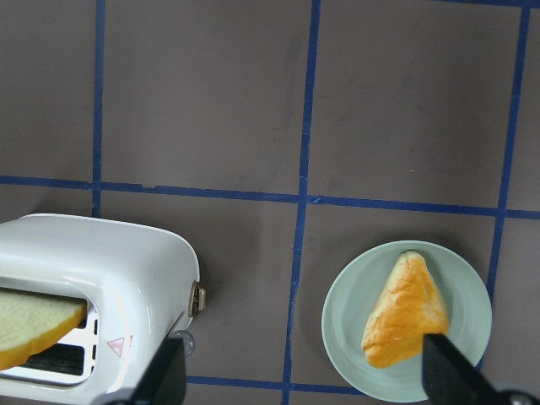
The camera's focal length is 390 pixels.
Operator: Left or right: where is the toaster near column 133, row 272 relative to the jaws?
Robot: Pretty sure it's left.
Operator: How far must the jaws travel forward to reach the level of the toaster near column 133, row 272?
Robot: Approx. 171 millimetres.
